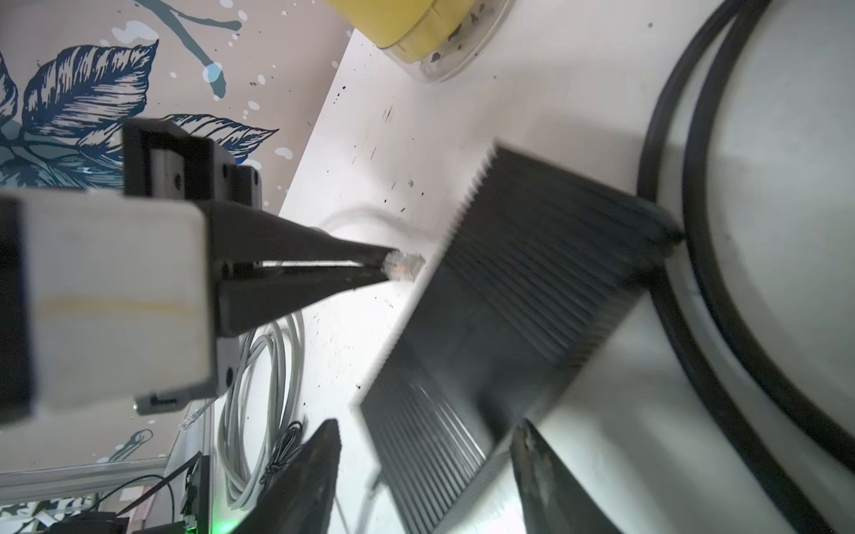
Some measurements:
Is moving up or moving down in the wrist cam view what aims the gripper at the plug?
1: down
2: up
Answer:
2
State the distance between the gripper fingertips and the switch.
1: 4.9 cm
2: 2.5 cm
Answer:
1
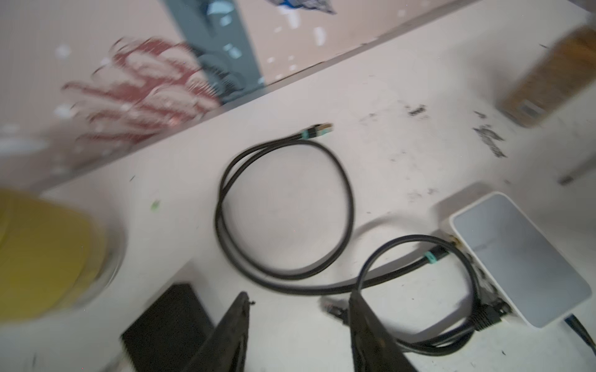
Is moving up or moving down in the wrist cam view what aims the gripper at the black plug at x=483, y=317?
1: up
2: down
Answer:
2
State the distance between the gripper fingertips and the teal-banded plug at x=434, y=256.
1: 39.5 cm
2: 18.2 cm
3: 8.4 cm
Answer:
2
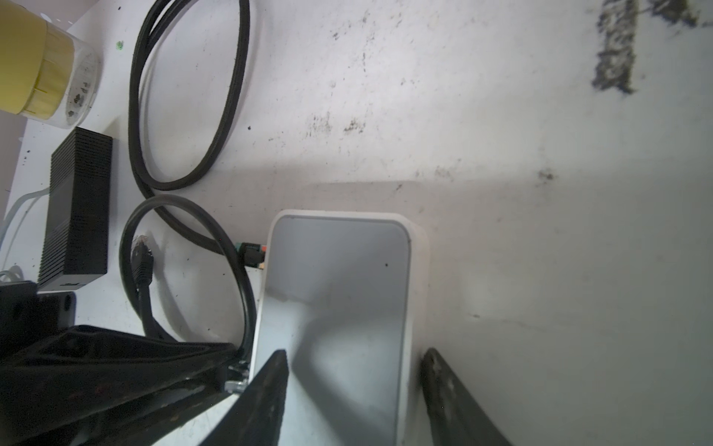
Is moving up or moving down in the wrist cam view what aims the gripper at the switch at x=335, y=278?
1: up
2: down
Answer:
1
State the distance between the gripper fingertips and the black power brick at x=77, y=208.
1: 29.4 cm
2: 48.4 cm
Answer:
1
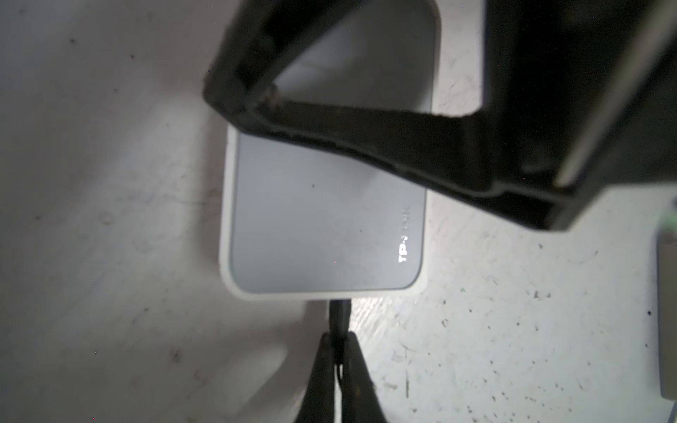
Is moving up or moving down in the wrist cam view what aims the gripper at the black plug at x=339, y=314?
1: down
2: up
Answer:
2
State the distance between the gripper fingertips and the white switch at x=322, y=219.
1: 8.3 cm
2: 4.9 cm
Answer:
2
